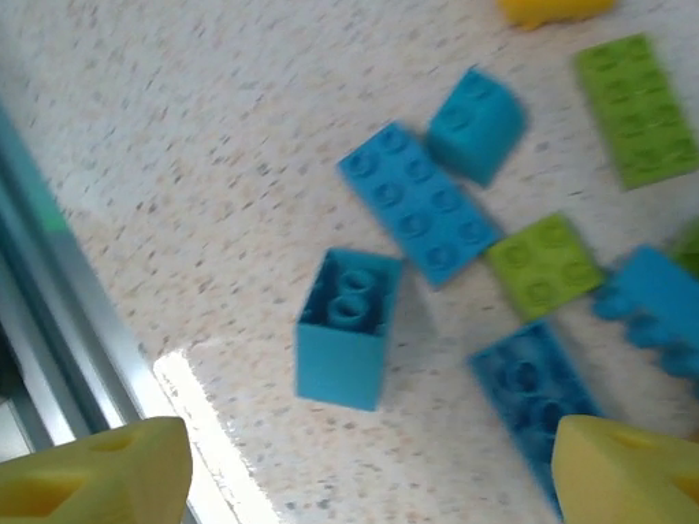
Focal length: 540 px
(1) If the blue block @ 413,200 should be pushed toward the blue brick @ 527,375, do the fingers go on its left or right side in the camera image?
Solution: left
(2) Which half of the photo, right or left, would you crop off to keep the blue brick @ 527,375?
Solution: left
